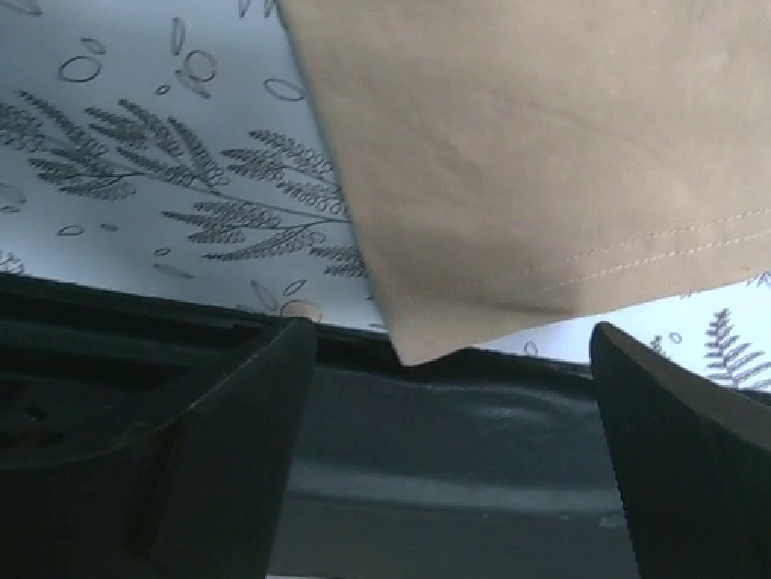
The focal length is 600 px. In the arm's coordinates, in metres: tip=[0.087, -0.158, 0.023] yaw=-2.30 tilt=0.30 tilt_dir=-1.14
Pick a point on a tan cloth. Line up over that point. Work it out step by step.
Tan cloth: pixel (596, 102)
Going straight down, the gripper lands at: (441, 308)
Error right in the image ≈ 0.034 m
Error up in the image ≈ 0.055 m
Image right, in the arm's axes = (cos(yaw), sin(yaw)) = (cos(-2.30), sin(-2.30)) = (-0.666, -0.746)
Image up, in the arm's axes = (-sin(yaw), cos(yaw)) = (0.746, -0.666)
Move = error right * image right + error up * image up = 0.034 * (-0.666, -0.746) + 0.055 * (0.746, -0.666) = (0.018, -0.062) m
Target = tip + move = (0.087, -0.158) + (0.018, -0.062) = (0.105, -0.220) m
Distance to move = sqrt(0.018^2 + (-0.062)^2) = 0.065 m
Lined up before moving (within 0.02 m)? 0.065 >= 0.02, so no
